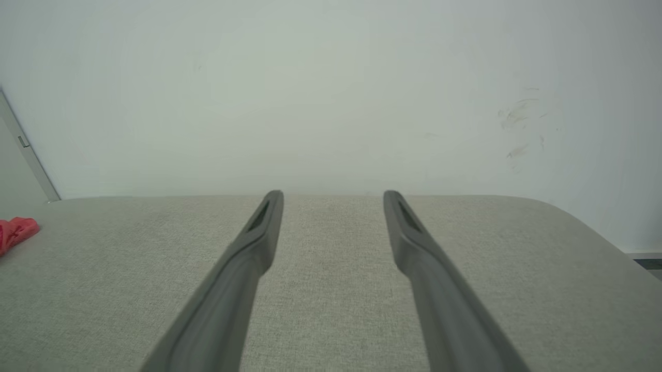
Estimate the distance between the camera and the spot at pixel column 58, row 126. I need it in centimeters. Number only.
68.6

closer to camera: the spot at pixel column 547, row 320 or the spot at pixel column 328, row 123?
spot at pixel column 547, row 320

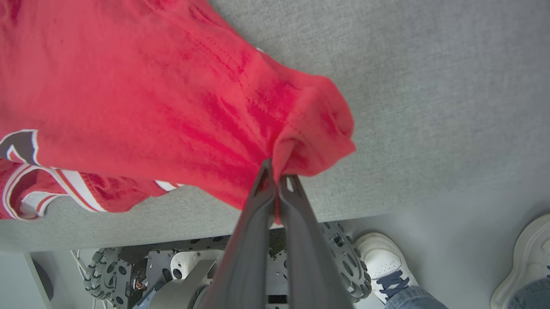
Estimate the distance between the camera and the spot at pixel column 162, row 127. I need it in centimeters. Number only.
15.1

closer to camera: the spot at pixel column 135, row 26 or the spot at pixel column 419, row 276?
spot at pixel column 135, row 26

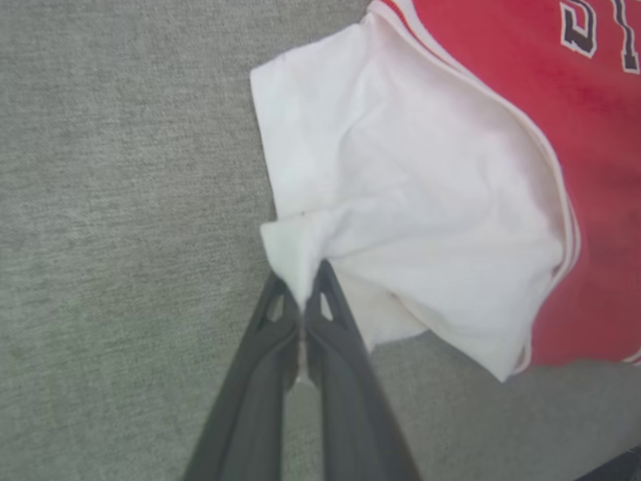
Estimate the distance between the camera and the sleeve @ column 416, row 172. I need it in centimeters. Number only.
14.4

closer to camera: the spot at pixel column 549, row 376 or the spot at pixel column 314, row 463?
spot at pixel column 314, row 463

